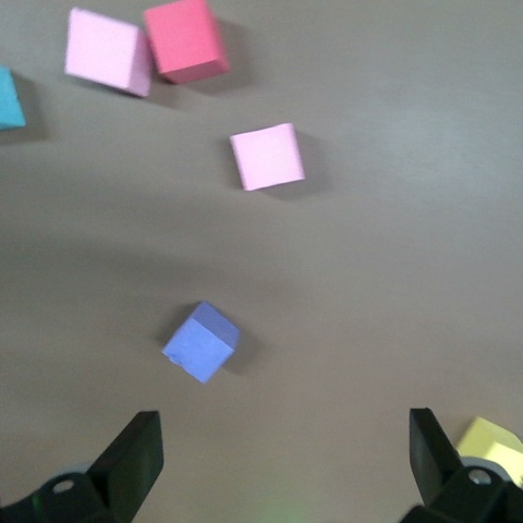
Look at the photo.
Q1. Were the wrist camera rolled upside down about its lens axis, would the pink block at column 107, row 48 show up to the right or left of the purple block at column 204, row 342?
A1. right

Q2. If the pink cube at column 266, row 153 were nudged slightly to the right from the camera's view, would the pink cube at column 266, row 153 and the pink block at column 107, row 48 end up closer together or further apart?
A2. further apart

